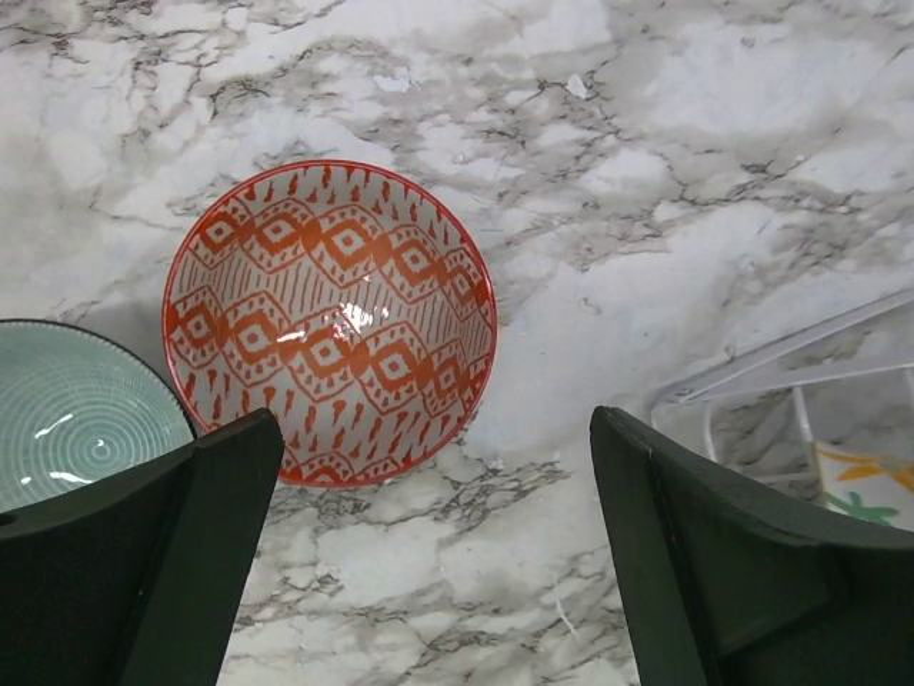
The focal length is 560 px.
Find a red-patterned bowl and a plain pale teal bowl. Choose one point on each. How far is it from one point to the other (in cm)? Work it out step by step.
Red-patterned bowl: pixel (332, 300), depth ≈ 24.5 cm
Plain pale teal bowl: pixel (87, 413), depth ≈ 22.9 cm
Gap in the image plane ≈ 10.9 cm
Depth gap = 24.5 − 22.9 = 1.6 cm
Straight-line distance = √(gap in the image plane² + depth gap²) = √(10.9² + 1.6²) = 11.0 cm
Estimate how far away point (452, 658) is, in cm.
27.7
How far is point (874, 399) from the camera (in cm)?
29.9
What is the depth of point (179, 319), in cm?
19.5
